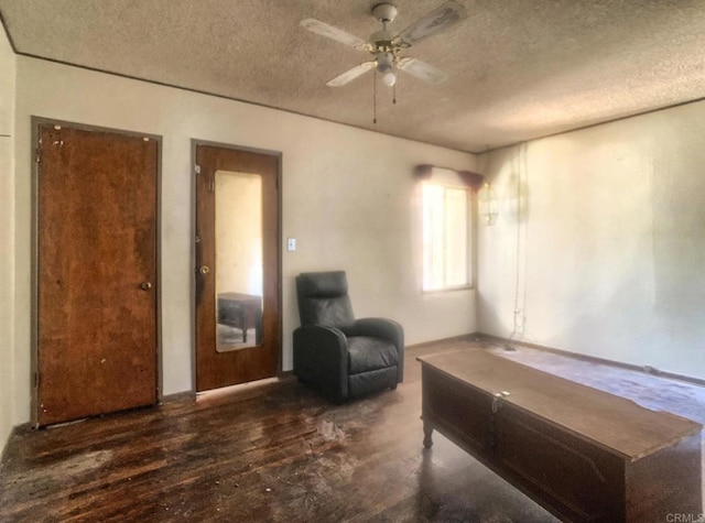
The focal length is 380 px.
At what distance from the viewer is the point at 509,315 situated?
16.3 feet

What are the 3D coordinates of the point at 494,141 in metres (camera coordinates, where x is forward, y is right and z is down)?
(4.73, 1.77, -1.50)

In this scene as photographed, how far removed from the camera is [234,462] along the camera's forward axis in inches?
86.1

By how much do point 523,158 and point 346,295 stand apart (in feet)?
9.60

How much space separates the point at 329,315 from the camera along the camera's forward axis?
141 inches

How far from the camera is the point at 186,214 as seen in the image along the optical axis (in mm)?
3111

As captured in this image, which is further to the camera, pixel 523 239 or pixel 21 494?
pixel 523 239

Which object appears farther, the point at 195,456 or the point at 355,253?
the point at 355,253

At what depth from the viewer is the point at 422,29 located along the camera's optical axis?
1.84m

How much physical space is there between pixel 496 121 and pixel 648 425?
3.30 meters

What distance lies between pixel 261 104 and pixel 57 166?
1.66 m

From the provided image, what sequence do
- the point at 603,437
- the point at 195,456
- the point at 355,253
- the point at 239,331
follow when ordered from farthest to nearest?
the point at 355,253, the point at 239,331, the point at 195,456, the point at 603,437

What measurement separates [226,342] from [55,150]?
189 cm

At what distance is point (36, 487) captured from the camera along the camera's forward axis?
1956mm

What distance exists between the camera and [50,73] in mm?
2609

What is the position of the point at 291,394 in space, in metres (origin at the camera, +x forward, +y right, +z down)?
(3.24, -0.52, 1.14)

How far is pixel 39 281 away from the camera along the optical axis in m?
2.57

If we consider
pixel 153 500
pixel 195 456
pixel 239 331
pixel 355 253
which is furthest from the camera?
pixel 355 253

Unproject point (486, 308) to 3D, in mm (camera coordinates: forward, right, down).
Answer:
(5246, 1852, 655)

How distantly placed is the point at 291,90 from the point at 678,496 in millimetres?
3365

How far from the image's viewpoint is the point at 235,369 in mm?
3361

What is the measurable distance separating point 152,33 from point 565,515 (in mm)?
3270

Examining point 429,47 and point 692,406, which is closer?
point 429,47
